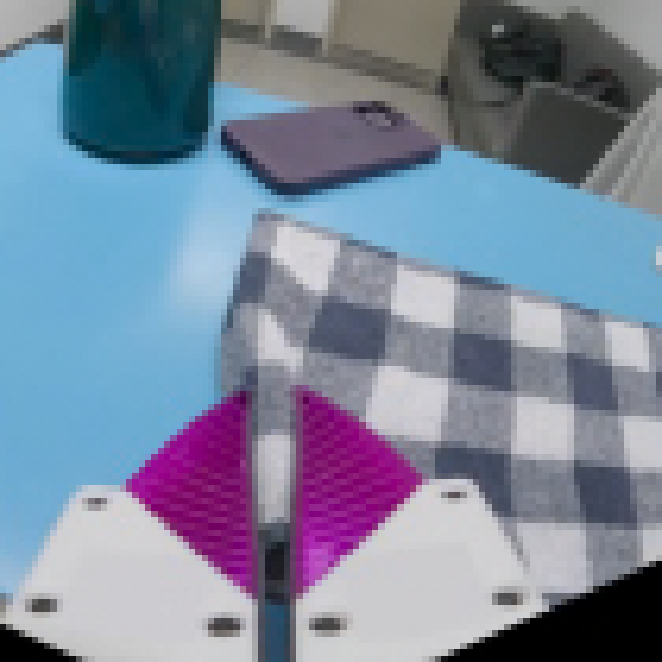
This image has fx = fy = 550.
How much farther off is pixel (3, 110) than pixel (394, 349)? Roughly 6.5 cm.
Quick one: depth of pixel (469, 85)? Roughly 230.5 cm.
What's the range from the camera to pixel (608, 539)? Roughly 19.0 cm.
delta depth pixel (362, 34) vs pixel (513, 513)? Roughly 311.8 cm.
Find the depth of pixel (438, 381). Roughly 23.5 cm.
